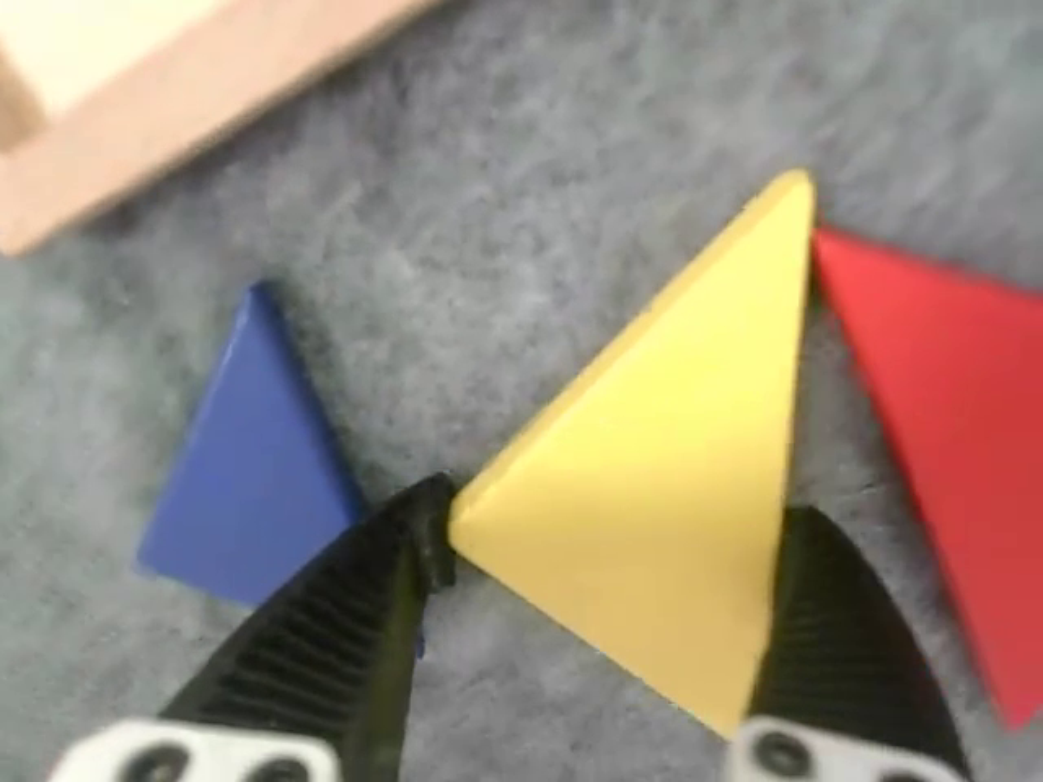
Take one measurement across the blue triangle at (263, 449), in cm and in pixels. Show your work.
True size ≈ 2.9 cm
Edges: (192, 420), (361, 490)
Size in the image = sqrt((361 - 192)^2 + (490 - 420)^2) = 183 px
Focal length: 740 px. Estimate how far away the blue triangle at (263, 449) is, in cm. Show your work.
Distance = focal length * true size / size in the image = 740 * 2.9 / 183 = 11.7 cm
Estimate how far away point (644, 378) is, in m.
0.10
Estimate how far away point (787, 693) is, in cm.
8.1
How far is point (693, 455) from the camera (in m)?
0.11
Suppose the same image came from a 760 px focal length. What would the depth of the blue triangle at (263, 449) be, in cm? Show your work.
Distance = focal length * true size / size in the image = 760 * 2.9 / 183 = 12.0 cm
